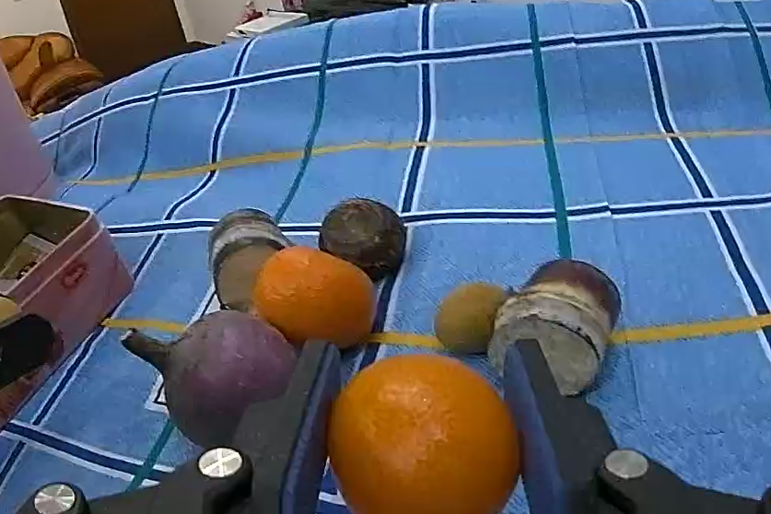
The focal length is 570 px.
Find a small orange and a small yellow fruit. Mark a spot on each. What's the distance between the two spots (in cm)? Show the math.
Small orange: at (306, 292), depth ≈ 19.9 cm
Small yellow fruit: at (464, 317), depth ≈ 19.9 cm
Offset in the image plane ≈ 5.7 cm
Depth offset = 19.9 - 19.9 = 0.0 cm
Distance = sqrt(offset in the image plane^2 + depth offset^2) = sqrt(5.7^2 + 0.0^2) = 5.7 cm
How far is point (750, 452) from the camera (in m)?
0.14
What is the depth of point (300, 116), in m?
0.39
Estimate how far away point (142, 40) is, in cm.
397.7
